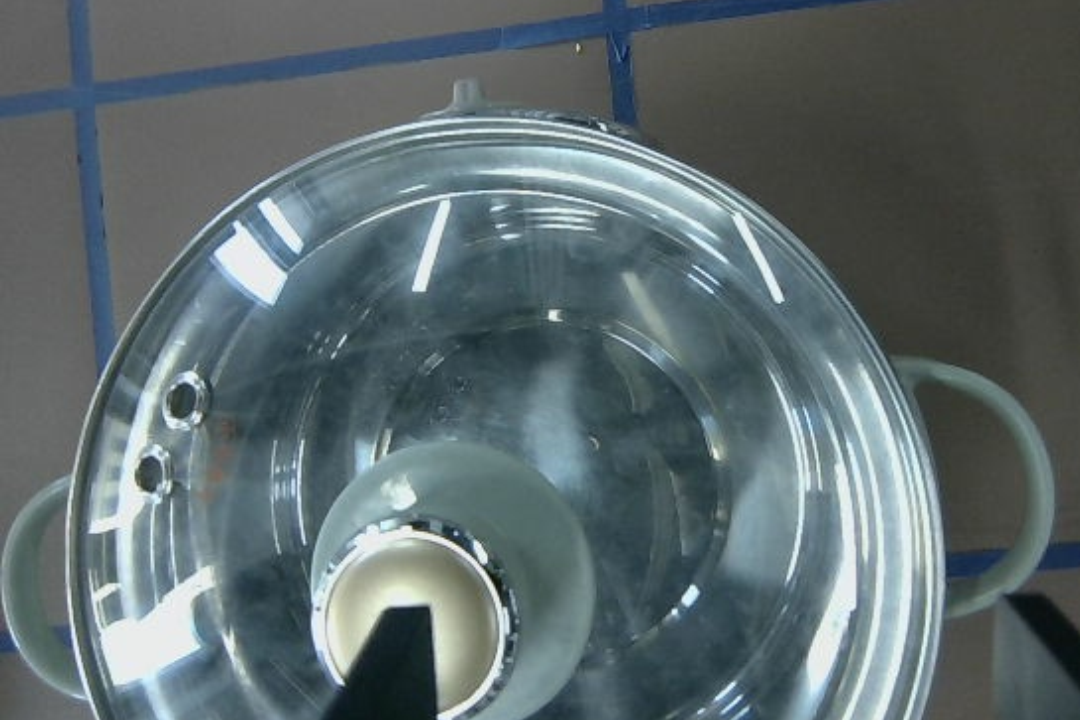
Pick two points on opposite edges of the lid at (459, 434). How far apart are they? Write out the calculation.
Actual size ≈ 23.2 cm
Endpoints: (86, 434), (920, 434)
Apparent size = 920 - 86 = 834 px
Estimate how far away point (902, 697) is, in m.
0.240
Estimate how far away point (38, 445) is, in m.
0.406
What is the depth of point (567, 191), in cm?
27.0
